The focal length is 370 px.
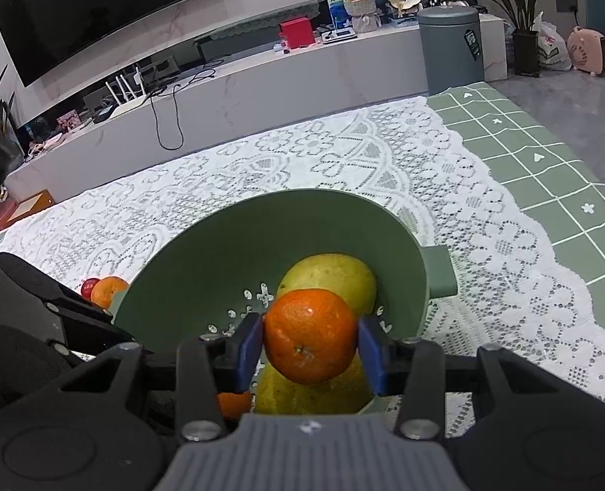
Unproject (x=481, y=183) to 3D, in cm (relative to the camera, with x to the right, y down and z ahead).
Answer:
(18.0, -6.2, 34.2)

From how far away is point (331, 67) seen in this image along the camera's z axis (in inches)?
56.27

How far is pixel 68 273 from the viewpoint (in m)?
0.437

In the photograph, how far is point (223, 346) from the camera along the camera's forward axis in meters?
0.111

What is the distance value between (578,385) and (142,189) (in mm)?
598

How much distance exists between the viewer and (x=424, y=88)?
4.846ft

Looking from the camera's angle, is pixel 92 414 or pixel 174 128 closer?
pixel 92 414

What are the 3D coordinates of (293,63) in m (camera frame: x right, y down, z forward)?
(-0.040, -0.749, 1.416)

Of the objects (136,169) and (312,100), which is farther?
(136,169)

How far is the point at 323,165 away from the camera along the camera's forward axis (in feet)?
1.465

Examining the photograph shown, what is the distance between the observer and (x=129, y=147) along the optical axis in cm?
161.2

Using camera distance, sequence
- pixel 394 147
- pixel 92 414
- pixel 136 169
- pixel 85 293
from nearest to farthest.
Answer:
pixel 92 414
pixel 85 293
pixel 394 147
pixel 136 169

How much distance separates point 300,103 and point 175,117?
562 mm

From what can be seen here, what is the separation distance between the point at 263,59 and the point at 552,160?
4.639ft

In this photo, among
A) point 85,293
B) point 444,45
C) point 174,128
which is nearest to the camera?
point 85,293

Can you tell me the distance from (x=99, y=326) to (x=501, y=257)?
28.6 centimetres

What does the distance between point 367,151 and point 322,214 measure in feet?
0.691

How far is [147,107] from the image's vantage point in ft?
4.915

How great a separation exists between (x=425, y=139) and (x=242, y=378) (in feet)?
1.341

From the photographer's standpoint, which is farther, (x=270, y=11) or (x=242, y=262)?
(x=270, y=11)

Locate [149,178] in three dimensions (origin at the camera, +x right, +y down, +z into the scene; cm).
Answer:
(-25.5, -11.0, 57.9)

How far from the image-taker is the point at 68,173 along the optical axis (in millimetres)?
1684

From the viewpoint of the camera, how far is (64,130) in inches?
68.34
